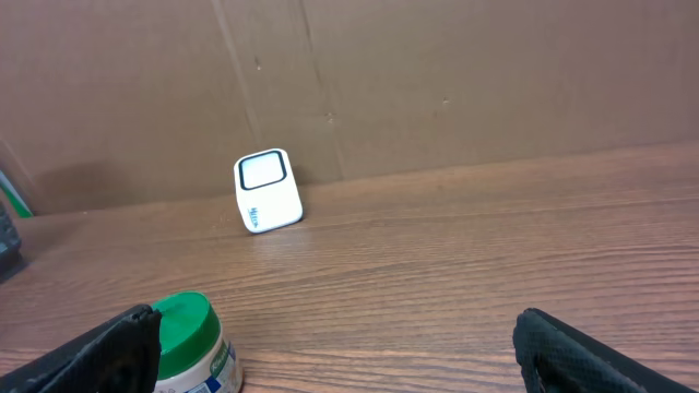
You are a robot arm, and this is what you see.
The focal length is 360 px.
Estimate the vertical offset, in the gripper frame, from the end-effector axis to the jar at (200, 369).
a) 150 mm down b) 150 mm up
a)
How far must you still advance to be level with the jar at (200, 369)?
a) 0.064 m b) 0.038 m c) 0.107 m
c)
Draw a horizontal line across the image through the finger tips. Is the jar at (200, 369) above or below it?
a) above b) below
b)
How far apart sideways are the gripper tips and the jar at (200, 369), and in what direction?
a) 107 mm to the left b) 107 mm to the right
a)
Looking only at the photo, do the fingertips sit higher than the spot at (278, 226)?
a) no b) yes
a)
